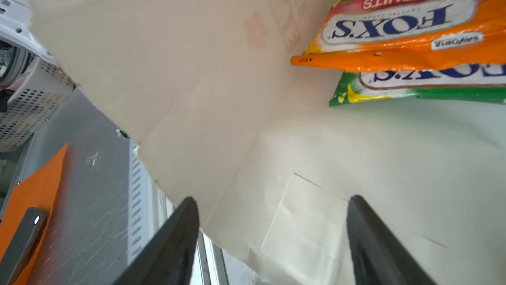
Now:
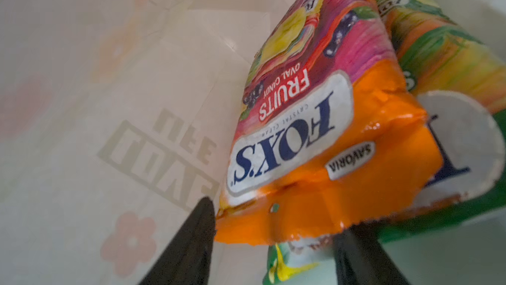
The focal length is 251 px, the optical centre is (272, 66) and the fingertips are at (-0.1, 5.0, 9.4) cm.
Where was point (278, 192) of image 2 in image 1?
[379, 48]
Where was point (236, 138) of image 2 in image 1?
[333, 13]
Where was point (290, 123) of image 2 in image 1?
[397, 16]
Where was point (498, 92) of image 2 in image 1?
out of view
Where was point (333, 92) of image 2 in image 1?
[452, 5]
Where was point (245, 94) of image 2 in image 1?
out of view
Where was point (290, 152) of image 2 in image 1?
[395, 31]
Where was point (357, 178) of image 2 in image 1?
[457, 52]
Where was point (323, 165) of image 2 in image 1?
[430, 41]
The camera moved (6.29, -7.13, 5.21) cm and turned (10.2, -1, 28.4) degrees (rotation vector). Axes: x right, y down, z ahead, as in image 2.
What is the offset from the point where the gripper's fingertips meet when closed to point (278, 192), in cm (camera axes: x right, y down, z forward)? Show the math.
Match in image 1: (379, 48)
Lens distortion: small
Without the rotation = (379, 48) rotated by (-10.2, 1, -28.4) degrees = (372, 41)
Disparity in y = 41 − 192 = -151 px
Pixels from centre = 41 − 66 = -25 px
Depth = (focal length × move down − pixels from centre × move ahead) / disparity = (251 × (-7.13) − (-25) × 5.21) / (-151) = (-1789.63 − (-130.25)) / (-151) = -1659.38 / (-151) = 11.0 cm
Right of the camera ≈ 0.3 cm
Down from the camera ≈ 5.2 cm
From the fingertips = (right, down, depth) − fingertips = (0.3, 5.2, 11.0) − (-0.1, 5.0, 9.4) = (0.4, 0.2, 1.6) cm
Between the fingers? maybe
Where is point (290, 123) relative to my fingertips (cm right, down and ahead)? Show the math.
Match in image 1: (397, 16)
Lens distortion: small
Without the rotation = (397, 16) rotated by (-10.2, 1, -28.4) degrees = (370, 7)
Disparity in y = 7 − 123 = -116 px
Pixels from centre = 7 − 66 = -59 px
Depth = (focal length × move down − pixels from centre × move ahead) / disparity = (251 × (-7.13) − (-59) × 5.21) / (-116) = (-1789.63 − (-307.39)) / (-116) = -1482.24 / (-116) = 12.8 cm
Right of the camera ≈ 0.9 cm
Down from the camera ≈ 2.7 cm
From the fingertips = (right, down, depth) − fingertips = (0.9, 2.7, 12.8) − (-0.1, 5.0, 9.4) = (1.0, -2.3, 3.4) cm
Between the fingers? no
